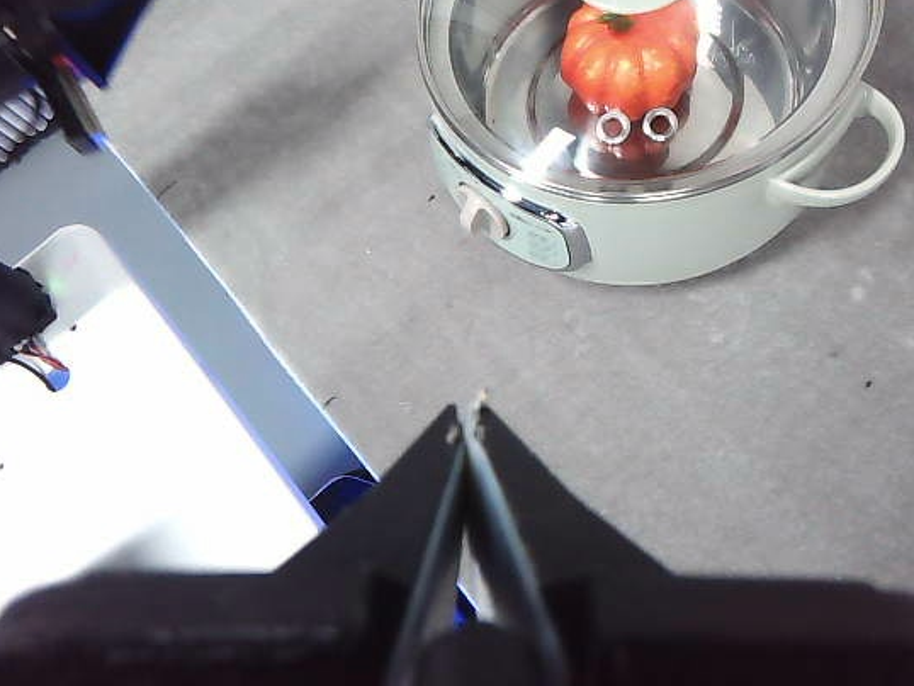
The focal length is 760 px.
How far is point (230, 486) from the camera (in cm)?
49.5
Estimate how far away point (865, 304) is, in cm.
46.2
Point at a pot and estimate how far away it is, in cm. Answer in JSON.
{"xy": [683, 233], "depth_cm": 39.9}
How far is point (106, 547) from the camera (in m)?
0.497
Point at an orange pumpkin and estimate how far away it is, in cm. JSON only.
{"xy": [629, 55], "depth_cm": 42.5}
